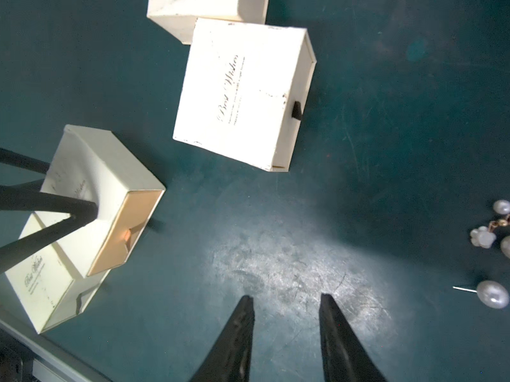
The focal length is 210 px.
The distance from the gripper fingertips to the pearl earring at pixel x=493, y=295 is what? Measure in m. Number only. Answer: 0.127
